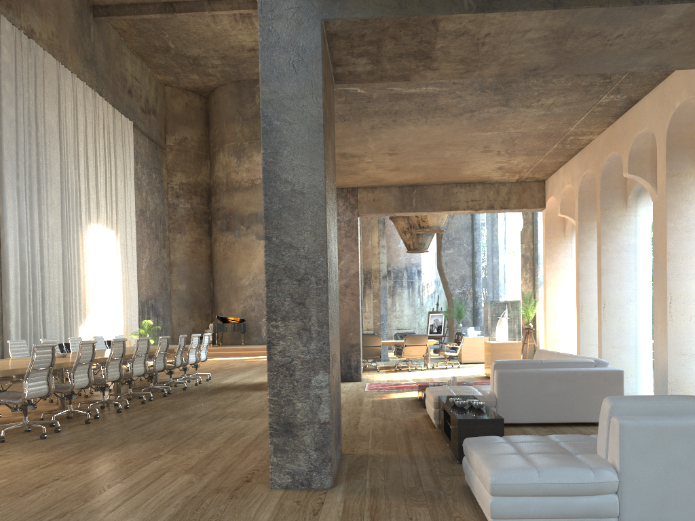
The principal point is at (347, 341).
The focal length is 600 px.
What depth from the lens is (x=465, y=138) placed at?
8760 millimetres

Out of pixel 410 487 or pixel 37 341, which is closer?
pixel 410 487

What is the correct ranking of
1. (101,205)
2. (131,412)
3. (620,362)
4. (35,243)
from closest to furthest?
(131,412) → (620,362) → (35,243) → (101,205)

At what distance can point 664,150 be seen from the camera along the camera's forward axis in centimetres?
680

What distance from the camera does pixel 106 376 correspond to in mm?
8138

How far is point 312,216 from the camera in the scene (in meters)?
4.16

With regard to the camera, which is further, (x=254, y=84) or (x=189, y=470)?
(x=254, y=84)

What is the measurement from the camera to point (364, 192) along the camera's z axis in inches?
464

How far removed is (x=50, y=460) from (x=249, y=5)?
18.0 m

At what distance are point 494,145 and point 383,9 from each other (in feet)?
18.1

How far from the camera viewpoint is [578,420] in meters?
6.41

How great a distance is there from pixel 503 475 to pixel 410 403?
530 centimetres

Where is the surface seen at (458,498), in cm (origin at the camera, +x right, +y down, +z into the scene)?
(73, 103, 390)

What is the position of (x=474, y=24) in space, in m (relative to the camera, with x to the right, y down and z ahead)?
(0.90, -2.24, 4.23)

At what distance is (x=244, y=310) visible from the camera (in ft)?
84.0

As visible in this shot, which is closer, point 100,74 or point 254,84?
point 100,74

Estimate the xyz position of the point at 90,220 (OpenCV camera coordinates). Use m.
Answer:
(-7.89, -3.72, 18.31)

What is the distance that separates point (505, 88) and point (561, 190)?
417 centimetres

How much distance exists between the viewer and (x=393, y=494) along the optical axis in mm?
4021

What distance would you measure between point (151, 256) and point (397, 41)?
21.0 meters

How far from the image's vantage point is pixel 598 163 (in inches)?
347

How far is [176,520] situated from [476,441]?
6.43 ft

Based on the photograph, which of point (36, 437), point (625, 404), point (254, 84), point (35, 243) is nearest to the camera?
point (625, 404)
